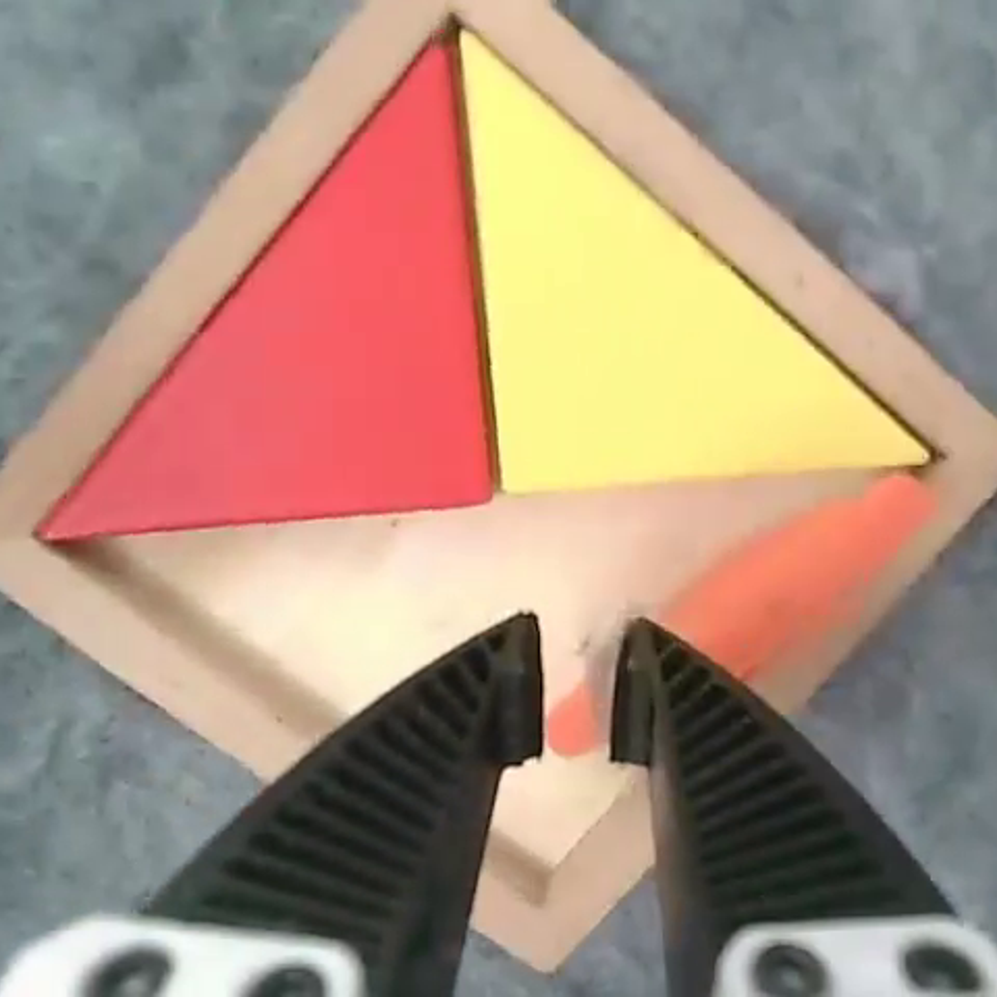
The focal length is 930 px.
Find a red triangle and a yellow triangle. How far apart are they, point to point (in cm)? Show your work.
Red triangle: pixel (322, 395), depth ≈ 14.2 cm
Yellow triangle: pixel (642, 364), depth ≈ 14.5 cm
Offset in the image plane ≈ 4.9 cm
Depth offset = 14.5 − 14.2 = 0.3 cm
Total distance = √(offset in the image plane² + depth offset²) = √(4.9² + 0.3²) = 4.9 cm
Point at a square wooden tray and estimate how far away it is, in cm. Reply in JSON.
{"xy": [250, 628], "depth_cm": 15.6}
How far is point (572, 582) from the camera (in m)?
0.159
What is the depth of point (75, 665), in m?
0.158
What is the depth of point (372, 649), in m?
0.159
